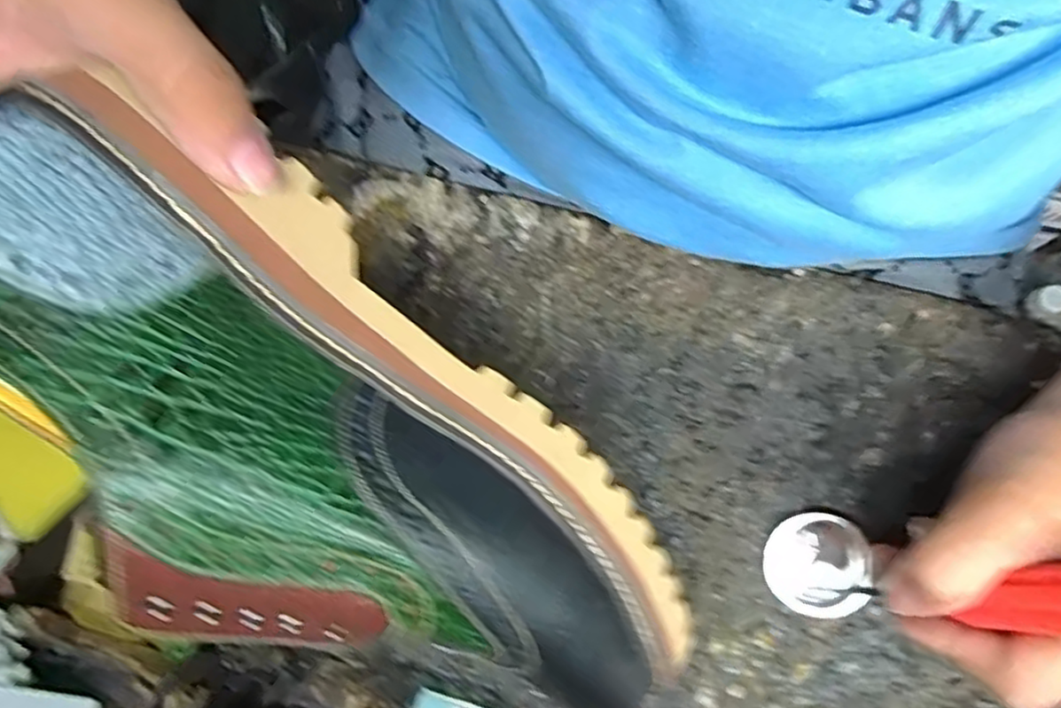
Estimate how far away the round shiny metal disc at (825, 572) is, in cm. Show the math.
Endpoints: (761, 564), (873, 564)
Real size ~ 5.3 cm
Size in the image = 873 - 761 = 112 px
Focal length ~ 680 px
Depth = focal length * real size / size in the image = 680 * 5.3 / 112 = 32.2 cm
